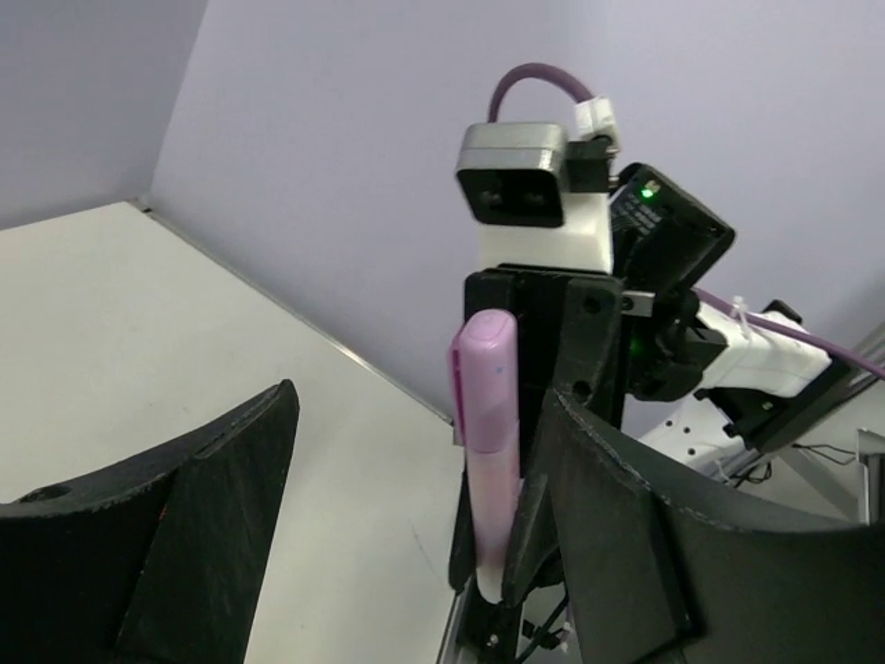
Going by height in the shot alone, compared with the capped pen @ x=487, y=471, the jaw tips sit higher.
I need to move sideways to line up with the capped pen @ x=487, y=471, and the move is 2.2 cm right.
